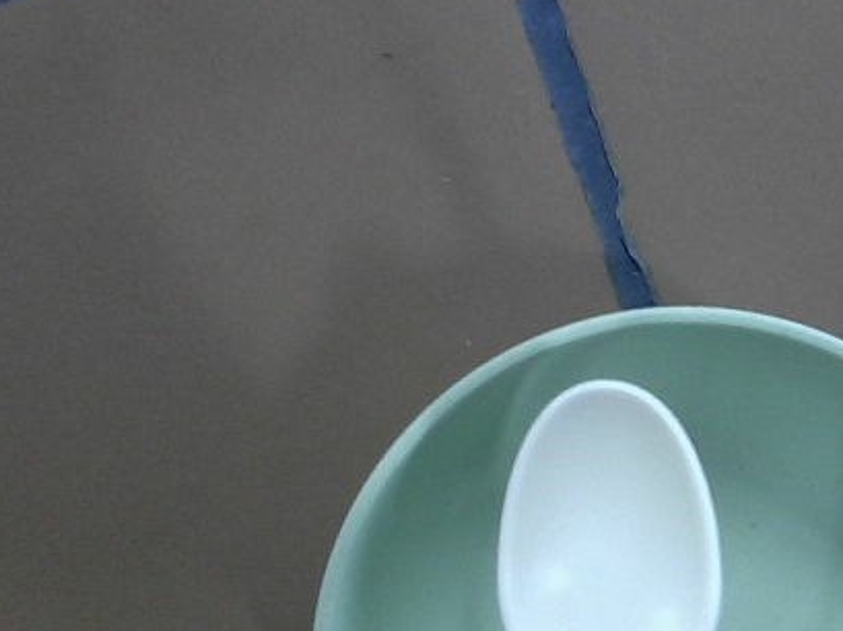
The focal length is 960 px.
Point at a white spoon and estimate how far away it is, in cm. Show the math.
Position in the image: (611, 566)
Edge pixels: (499, 607), (718, 607)
Span in pixels = 718 − 499 = 219 px
Real span ≈ 3.6 cm
Depth = focal length × real span ÷ span in pixels = 960 × 3.6 ÷ 219 = 15.8 cm
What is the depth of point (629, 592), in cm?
15.8
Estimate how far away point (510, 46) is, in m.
0.225
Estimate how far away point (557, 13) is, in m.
0.224
